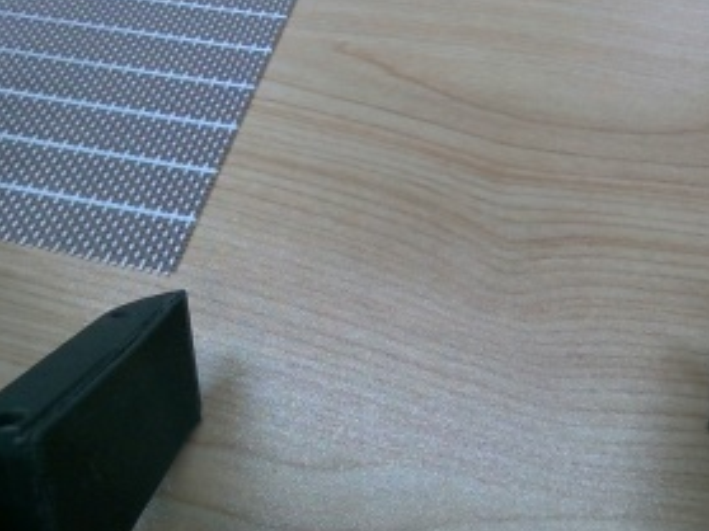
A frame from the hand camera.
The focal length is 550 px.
Tell me the distance from the camera to the point at (184, 107). Roughly is fine.
around 0.13 meters
The point at (644, 359) is how far from the point at (153, 69)? Roughly is fine.
around 0.13 meters
the point at (153, 69) vs the point at (621, 489), which is further away
the point at (153, 69)
Distance of the point at (537, 153) from the lens? Roughly is fine.
around 0.12 meters
How much distance separates the camera from the point at (644, 359)? Roughly is fine.
around 0.10 meters
Range to the point at (557, 34)? Roughly is fine.
around 0.14 meters
